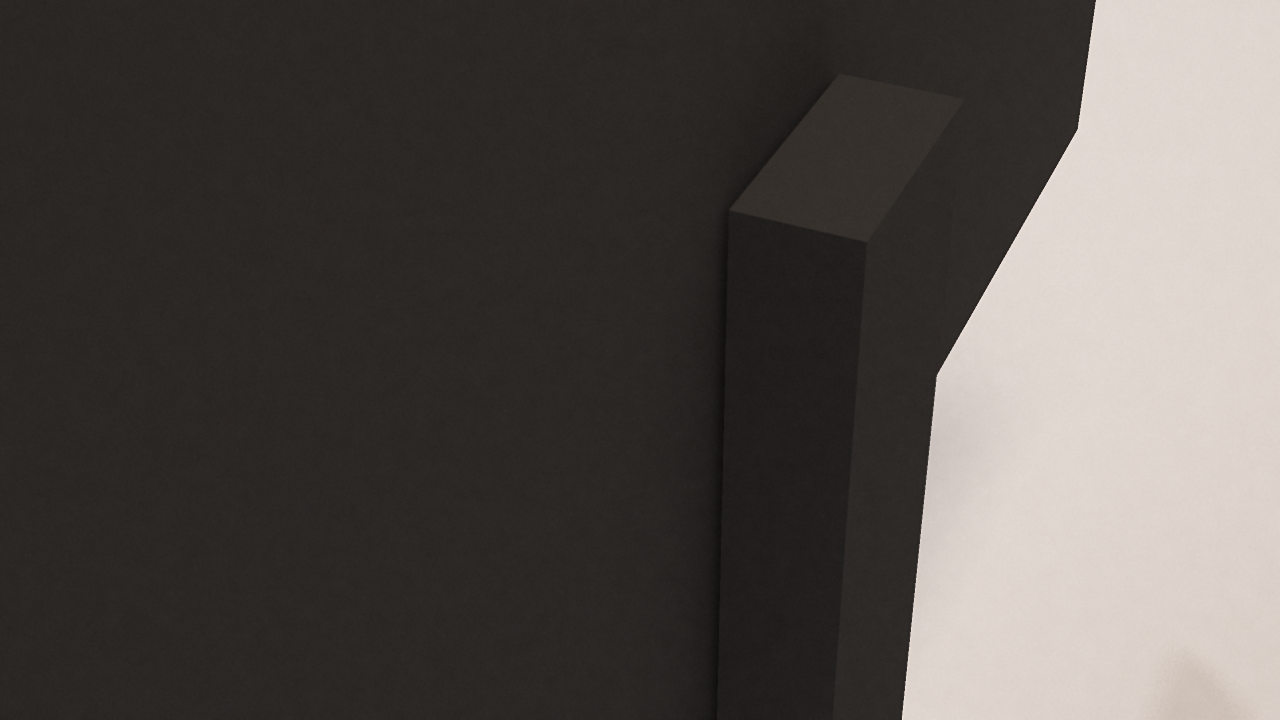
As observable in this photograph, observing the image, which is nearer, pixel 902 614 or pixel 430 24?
pixel 430 24

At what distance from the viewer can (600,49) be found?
27.2 centimetres

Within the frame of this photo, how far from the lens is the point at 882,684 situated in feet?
1.42

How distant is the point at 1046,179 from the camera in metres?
0.61

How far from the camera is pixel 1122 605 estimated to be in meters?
0.66

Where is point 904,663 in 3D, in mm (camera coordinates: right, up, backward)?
(61, -70, -449)

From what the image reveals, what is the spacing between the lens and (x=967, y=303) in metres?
0.55

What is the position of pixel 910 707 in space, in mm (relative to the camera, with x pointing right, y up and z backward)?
(86, -111, -624)

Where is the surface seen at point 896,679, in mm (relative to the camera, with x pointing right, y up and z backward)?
(58, -73, -445)

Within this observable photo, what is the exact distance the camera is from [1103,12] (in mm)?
1030

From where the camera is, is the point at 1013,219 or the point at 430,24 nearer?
the point at 430,24

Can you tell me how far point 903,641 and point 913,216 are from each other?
0.417 ft

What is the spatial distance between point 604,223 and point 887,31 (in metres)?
0.14

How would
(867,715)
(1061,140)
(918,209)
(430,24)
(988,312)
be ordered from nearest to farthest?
(430,24) → (918,209) → (867,715) → (1061,140) → (988,312)

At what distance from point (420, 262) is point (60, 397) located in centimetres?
6.6

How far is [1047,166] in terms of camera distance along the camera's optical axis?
611 mm

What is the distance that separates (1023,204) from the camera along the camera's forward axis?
589 millimetres

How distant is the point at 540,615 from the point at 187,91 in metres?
0.14

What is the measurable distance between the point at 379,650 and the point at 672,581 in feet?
0.38

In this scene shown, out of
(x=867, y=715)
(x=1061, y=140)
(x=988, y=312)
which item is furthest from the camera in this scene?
(x=988, y=312)

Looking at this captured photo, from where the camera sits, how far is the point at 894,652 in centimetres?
43.5

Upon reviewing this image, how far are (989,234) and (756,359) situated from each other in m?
0.22

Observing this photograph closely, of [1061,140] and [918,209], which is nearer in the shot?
[918,209]
